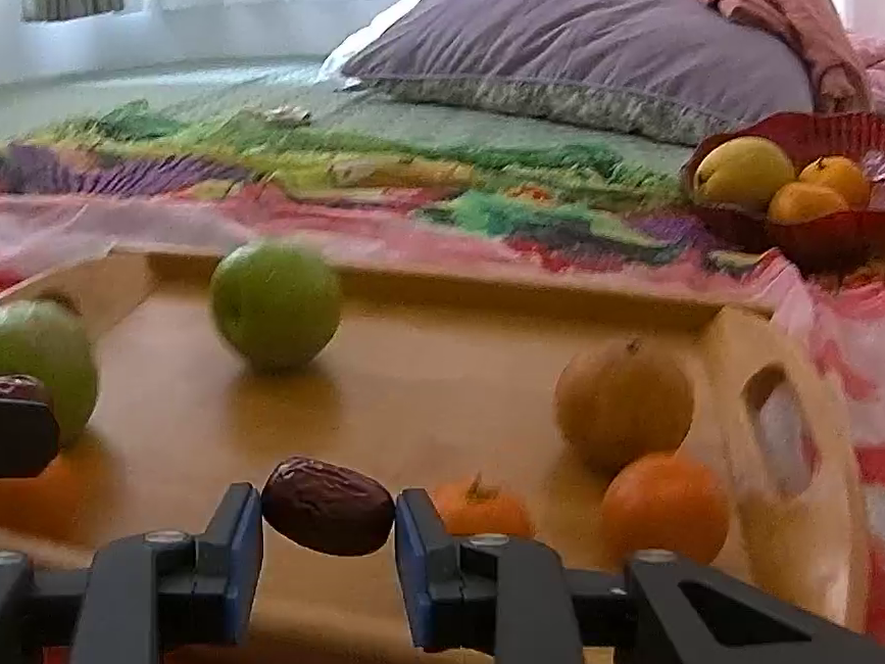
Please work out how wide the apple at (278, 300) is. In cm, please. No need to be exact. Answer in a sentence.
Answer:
The span of the apple at (278, 300) from edge to edge is 6 centimetres.
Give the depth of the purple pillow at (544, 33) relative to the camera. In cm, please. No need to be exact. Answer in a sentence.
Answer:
The distance between the lens and the purple pillow at (544, 33) is 94 centimetres.
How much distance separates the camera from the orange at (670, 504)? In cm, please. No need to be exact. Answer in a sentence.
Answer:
In camera coordinates, the orange at (670, 504) has a depth of 20 centimetres.
